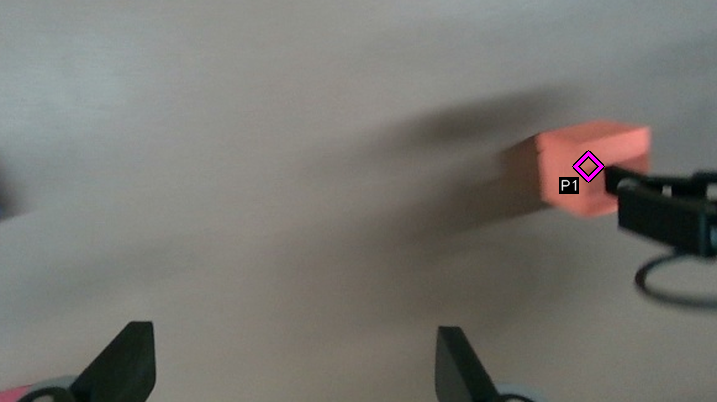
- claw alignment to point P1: right by 0.212 m / up by 0.049 m
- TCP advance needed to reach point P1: 0.209 m
